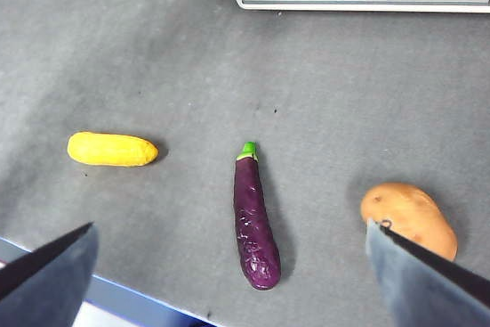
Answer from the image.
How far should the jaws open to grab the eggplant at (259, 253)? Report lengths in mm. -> 34 millimeters
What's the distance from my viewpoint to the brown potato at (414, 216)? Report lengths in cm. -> 35 centimeters
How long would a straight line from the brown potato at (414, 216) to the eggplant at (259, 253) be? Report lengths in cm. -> 15 centimeters
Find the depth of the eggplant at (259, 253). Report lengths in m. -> 0.39 meters
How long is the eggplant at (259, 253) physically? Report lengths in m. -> 0.15 meters
